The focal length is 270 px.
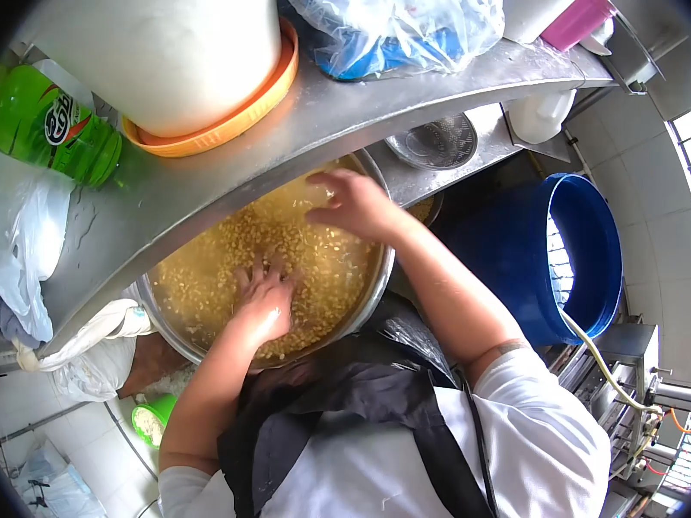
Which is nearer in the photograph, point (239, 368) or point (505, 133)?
point (239, 368)

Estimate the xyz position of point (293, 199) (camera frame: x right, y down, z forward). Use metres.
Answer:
(-0.094, -0.106, 0.464)

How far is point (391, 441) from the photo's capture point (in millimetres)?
177

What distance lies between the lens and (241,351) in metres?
0.346

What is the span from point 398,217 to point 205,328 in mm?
388

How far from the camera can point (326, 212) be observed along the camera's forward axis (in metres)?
0.346

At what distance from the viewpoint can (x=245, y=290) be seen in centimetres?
42.3

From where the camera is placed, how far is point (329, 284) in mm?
462

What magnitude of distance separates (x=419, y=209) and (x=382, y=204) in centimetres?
89.0

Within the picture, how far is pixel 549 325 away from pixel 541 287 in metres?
0.122

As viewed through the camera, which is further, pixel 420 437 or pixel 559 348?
pixel 559 348

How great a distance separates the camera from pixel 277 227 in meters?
0.453

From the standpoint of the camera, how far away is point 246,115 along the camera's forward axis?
0.439 ft

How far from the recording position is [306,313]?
44.6 centimetres

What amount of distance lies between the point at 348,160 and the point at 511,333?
1.307ft

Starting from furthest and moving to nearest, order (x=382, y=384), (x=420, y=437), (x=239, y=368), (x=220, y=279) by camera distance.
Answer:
(x=220, y=279) > (x=239, y=368) > (x=382, y=384) > (x=420, y=437)

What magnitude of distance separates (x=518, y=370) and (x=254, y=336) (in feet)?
1.147

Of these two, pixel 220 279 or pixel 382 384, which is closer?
pixel 382 384

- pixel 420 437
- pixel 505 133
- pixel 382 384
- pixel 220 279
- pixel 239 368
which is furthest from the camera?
pixel 505 133

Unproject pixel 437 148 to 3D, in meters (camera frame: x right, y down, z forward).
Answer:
(0.245, -0.298, 0.641)

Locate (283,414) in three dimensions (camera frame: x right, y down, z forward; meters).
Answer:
(-0.051, 0.125, 0.184)

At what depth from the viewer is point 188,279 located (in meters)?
0.445

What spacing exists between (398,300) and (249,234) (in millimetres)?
375
